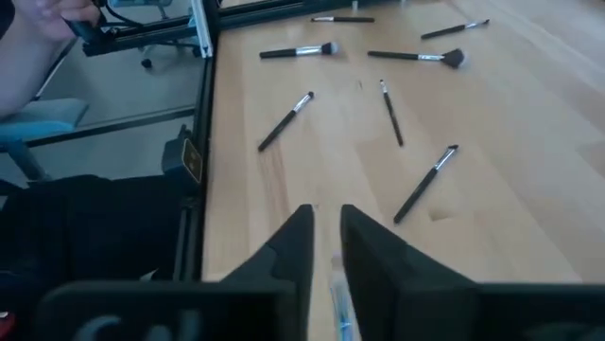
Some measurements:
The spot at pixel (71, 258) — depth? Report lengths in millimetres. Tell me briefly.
Approximately 522 mm.

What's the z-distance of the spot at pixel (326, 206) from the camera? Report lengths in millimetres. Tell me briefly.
Depth: 338 mm.

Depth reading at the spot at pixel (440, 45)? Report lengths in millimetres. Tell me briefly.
Looks like 515 mm.

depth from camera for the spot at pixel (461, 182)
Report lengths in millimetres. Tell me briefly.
336 mm from the camera.

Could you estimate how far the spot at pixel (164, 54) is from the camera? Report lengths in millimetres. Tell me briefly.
Around 2245 mm.

